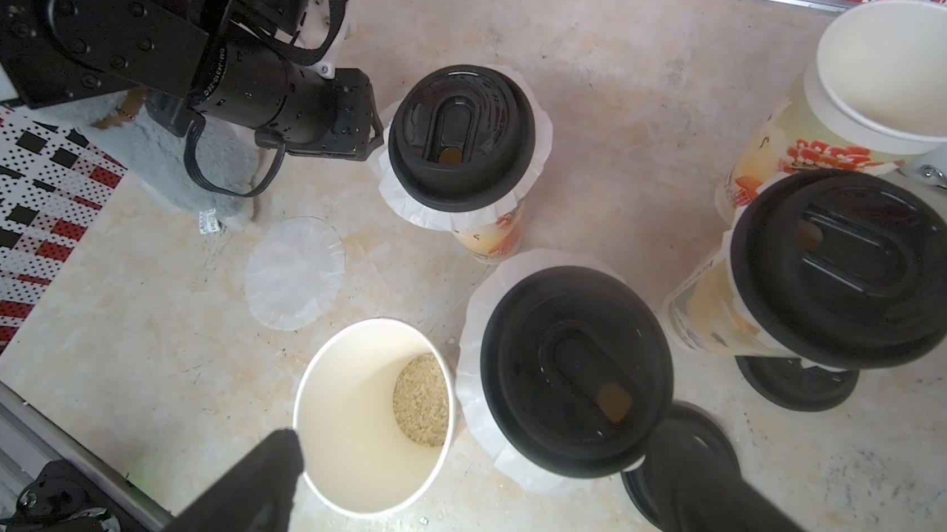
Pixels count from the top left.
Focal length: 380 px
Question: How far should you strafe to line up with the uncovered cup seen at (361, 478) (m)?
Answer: left: 0.062 m

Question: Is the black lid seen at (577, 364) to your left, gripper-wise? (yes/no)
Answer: no

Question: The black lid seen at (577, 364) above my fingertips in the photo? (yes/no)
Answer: yes

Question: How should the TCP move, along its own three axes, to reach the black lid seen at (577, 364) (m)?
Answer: right: 0.047 m, down: 0.032 m, forward: 0.067 m

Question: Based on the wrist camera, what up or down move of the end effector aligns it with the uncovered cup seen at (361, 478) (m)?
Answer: down: 0.114 m

